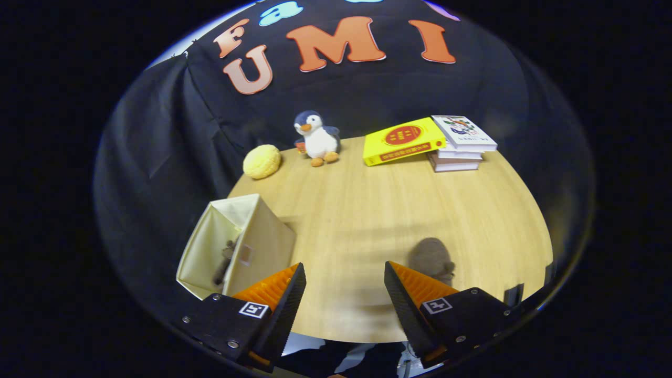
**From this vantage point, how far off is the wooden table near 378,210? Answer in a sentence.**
From where the picture was taken, the wooden table near 378,210 is about 417mm away.

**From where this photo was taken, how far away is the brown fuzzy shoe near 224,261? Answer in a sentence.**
In camera coordinates, the brown fuzzy shoe near 224,261 has a depth of 343mm.

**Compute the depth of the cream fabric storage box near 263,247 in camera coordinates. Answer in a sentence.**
The cream fabric storage box near 263,247 sits 279mm from the camera.

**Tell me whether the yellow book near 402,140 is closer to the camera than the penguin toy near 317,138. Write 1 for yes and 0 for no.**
1

